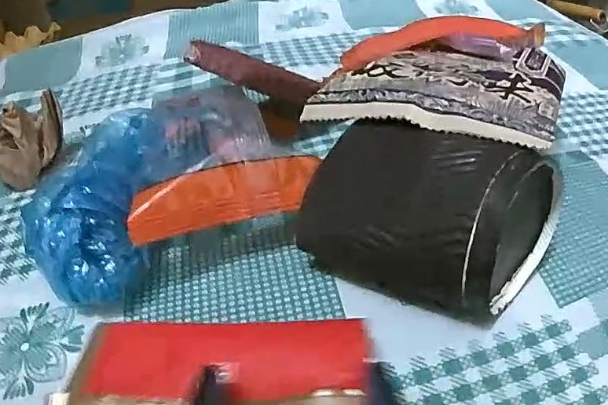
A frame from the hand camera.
Query: Imagine someone sliding the blue plastic bag seen at x=92, y=221 over to the orange wrapper. Right or left, in the image?
Result: right
Query: The orange wrapper stays put; if you carried the black tube there, would you move it right or left across the image?
Result: left
Query: Please say whether the crumpled brown paper seen at x=27, y=136 appears left or right of the orange wrapper in the photo.
Result: left
Query: Would a person carrying the patterned packet over to the orange wrapper have to move it toward the right or the left side of the photo?
Result: left
Query: To reach the crumpled brown paper seen at x=27, y=136, which is stationary, would the black tube move closer to the camera or farther from the camera?
Result: farther
